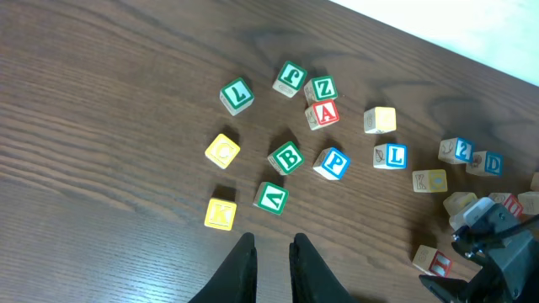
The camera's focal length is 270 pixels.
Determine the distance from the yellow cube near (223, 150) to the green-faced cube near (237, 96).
about 6.5 cm
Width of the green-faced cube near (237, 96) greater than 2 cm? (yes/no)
yes
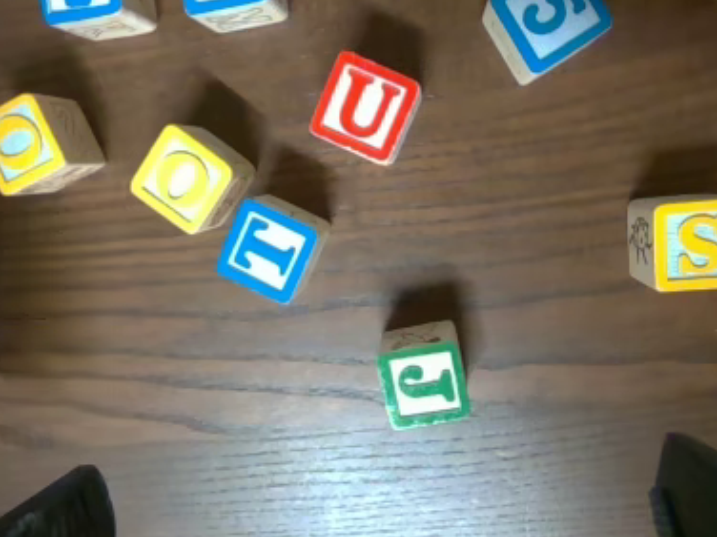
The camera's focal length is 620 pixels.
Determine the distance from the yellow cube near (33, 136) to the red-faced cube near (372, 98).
about 12.6 cm
